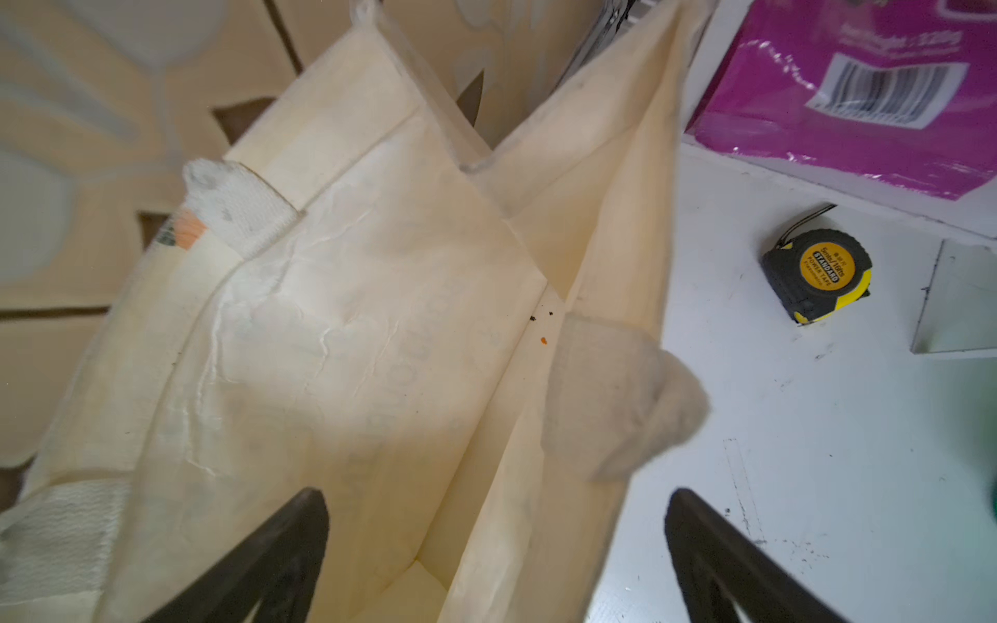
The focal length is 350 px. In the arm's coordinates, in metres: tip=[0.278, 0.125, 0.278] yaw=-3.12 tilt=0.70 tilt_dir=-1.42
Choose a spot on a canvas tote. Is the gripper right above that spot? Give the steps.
Canvas tote: pixel (378, 323)
Where the gripper would land: (523, 428)
Error right in the image ≈ -0.093 m
Error up in the image ≈ 0.076 m
Image right, in the arm's axes = (cos(yaw), sin(yaw)) = (cos(-3.12), sin(-3.12)) = (-1.000, -0.022)
Image up, in the arm's axes = (-sin(yaw), cos(yaw)) = (0.022, -1.000)
Move = error right · image right + error up · image up = -0.093 · (-1.000, -0.022) + 0.076 · (0.022, -1.000) = (0.095, -0.074) m
New position = tip + move = (0.278, 0.125) + (0.095, -0.074) = (0.373, 0.051) m
Distance to move = √(0.095² + (-0.074)²) = 0.120 m
Lined up (within 0.02 m)? 0.120 ≥ 0.02, so no
